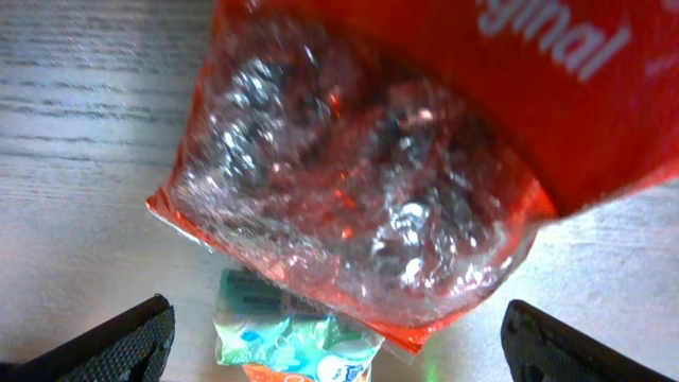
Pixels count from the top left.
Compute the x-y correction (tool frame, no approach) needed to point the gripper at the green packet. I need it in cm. left 2.4, then down 4.0
